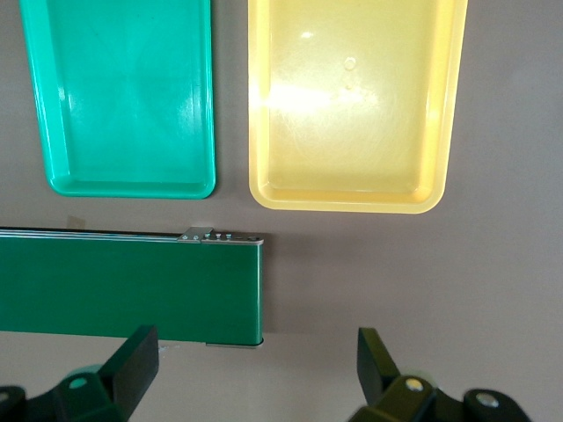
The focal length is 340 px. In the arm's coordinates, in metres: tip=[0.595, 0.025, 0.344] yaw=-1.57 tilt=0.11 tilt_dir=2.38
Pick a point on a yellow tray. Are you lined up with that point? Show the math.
Yellow tray: at (354, 76)
Where the gripper would land: (291, 210)
Offset right in the image: about 0.086 m
Offset up in the image: about 0.179 m
Image right, in the arm's axes = (cos(yaw), sin(yaw)) = (cos(-1.57), sin(-1.57)) = (0.001, -1.000)
Image up, in the arm's axes = (-sin(yaw), cos(yaw)) = (1.000, 0.001)
Move = offset right * image right + offset up * image up = 0.086 * (0.001, -1.000) + 0.179 * (1.000, 0.001) = (0.179, -0.086) m
Goal = tip + move = (0.595, 0.025) + (0.179, -0.086) = (0.774, -0.061) m
Distance to move = sqrt(0.179^2 + (-0.086)^2) = 0.199 m
Lined up (within 0.02 m)? 0.199 >= 0.02, so no
